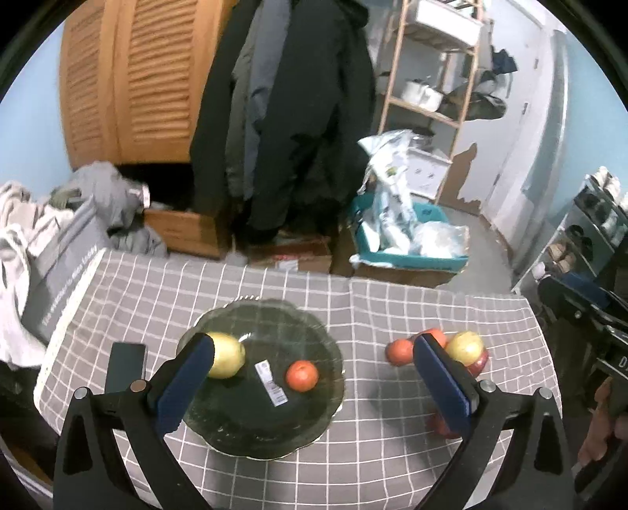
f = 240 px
Prompt: From the grey checked cloth seen at (274,283), how far is the dark phone seen at (125,367)?
Response: 31.3 cm

Prompt: Estimate the camera's range to the table seen at (392,462).
Response: 24.0 cm

Prompt: quick check: the grey checked cloth seen at (274,283) or the point at (168,382) closer to cam?
Response: the point at (168,382)

